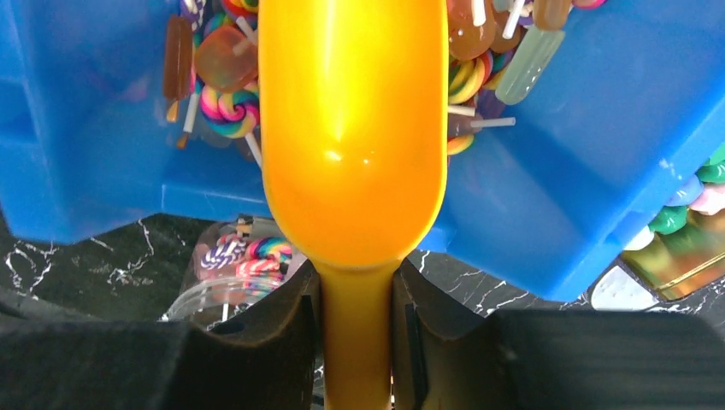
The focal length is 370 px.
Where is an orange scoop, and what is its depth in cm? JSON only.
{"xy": [352, 127], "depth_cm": 13.1}
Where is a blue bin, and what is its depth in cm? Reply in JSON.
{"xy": [555, 196], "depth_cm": 11.8}
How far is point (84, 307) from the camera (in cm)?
25.4
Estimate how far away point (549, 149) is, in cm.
12.4
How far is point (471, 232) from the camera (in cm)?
16.1
